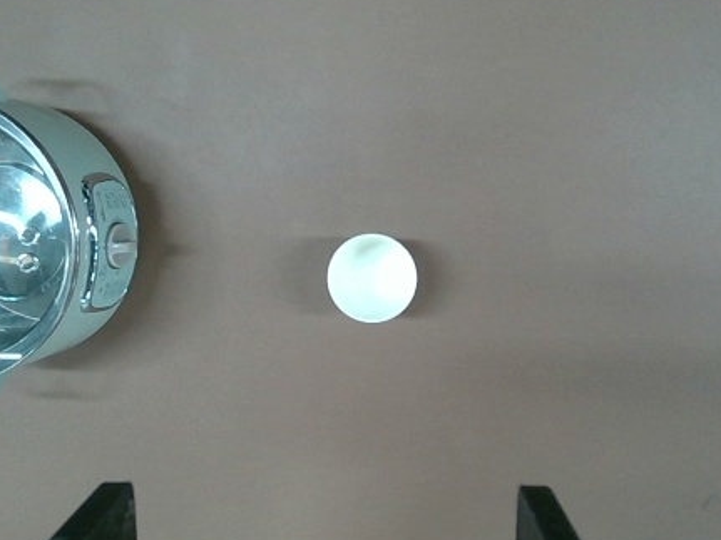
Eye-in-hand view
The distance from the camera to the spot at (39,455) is 69.1 cm.
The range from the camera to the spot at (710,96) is 59.7 cm.
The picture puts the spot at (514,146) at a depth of 61.6 cm.
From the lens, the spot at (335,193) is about 63.4 cm away.
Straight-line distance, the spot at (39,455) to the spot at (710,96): 76.6 cm.
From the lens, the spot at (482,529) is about 66.4 cm away.
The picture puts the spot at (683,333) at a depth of 62.5 cm.
